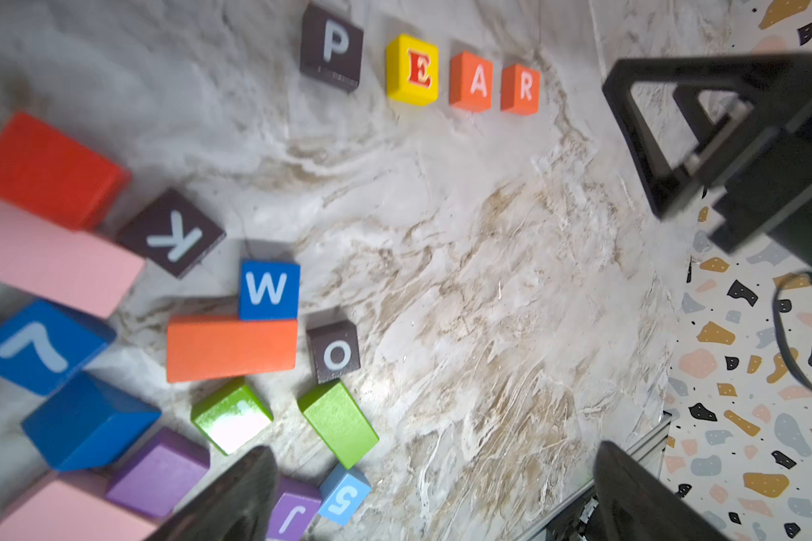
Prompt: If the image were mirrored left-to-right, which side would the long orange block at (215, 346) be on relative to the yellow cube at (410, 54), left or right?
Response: Right.

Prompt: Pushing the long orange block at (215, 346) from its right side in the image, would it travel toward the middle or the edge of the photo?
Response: The edge.

